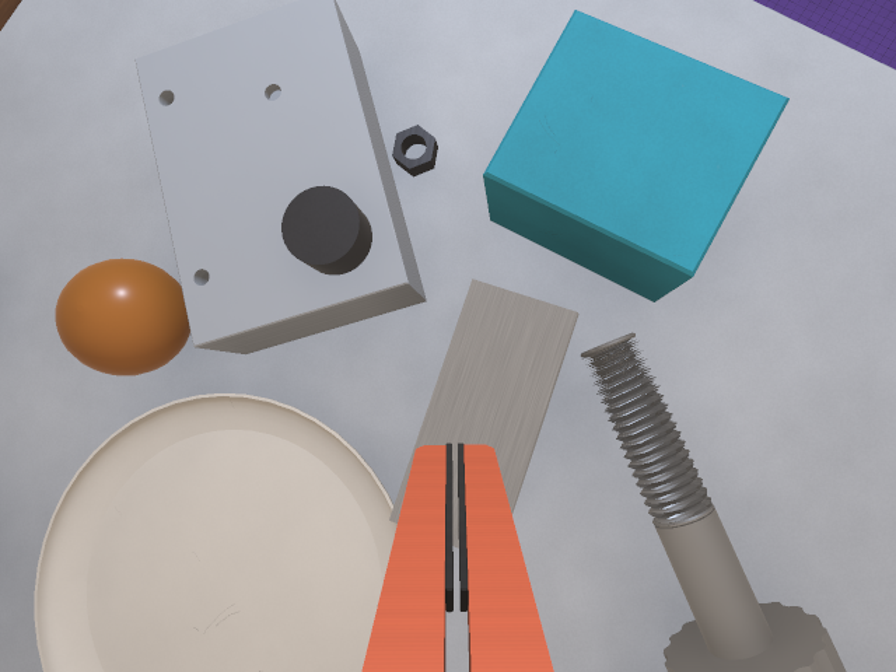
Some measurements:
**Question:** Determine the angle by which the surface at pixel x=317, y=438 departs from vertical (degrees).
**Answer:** 68°.

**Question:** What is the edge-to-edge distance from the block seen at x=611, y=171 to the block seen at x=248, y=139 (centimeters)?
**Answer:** 3 centimetres.

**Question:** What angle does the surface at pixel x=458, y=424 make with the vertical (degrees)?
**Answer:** 90°.

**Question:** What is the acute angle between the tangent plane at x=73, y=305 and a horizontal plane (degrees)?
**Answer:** 10°.

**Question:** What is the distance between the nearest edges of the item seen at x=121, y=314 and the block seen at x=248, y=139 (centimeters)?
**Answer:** 1 centimetre.

